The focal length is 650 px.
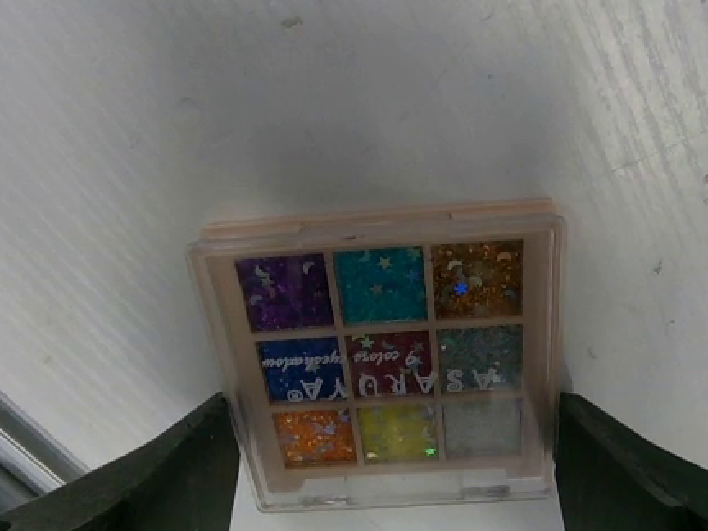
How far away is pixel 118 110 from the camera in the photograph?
0.119m

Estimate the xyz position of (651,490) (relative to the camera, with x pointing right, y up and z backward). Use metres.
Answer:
(0.041, -0.031, -0.083)

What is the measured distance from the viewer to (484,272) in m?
0.124

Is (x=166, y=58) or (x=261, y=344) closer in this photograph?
(x=166, y=58)

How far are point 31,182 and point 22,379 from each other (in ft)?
0.162

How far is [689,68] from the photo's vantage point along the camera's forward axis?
4.23 inches

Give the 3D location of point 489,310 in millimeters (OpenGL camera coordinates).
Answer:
(27, -9, -128)

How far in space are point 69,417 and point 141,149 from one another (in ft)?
0.233

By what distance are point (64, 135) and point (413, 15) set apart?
0.066 metres

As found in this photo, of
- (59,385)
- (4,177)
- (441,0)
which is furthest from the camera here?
(59,385)

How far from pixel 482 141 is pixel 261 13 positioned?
0.043m

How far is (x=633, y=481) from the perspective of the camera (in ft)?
0.291

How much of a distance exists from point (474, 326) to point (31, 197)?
90mm

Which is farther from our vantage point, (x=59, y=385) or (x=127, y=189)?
(x=59, y=385)

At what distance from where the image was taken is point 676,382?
0.137 metres

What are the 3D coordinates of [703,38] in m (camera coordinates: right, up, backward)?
(0.058, 0.038, -0.105)

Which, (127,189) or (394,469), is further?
(394,469)

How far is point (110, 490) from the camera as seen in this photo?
9.0 cm

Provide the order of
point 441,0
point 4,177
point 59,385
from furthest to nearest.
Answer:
point 59,385 → point 4,177 → point 441,0

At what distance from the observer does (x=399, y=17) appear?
0.355 ft

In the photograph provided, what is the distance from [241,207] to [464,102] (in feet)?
0.151

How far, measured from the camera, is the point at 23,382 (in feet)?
0.494

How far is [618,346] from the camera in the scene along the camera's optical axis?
0.134 m
